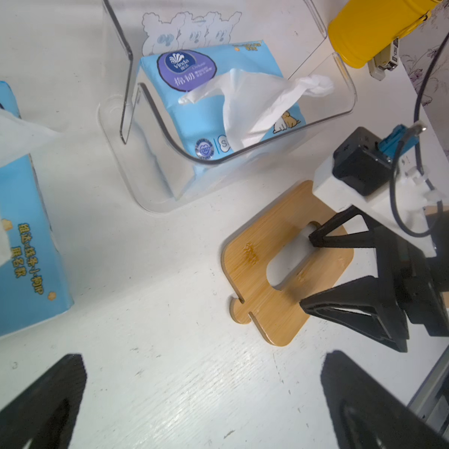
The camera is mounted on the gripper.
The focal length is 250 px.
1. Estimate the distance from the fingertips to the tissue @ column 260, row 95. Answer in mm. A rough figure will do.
167
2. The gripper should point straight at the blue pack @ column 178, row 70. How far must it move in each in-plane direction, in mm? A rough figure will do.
left 20 / up 97
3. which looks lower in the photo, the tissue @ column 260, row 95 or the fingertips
the fingertips
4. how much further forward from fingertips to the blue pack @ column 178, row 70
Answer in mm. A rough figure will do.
158
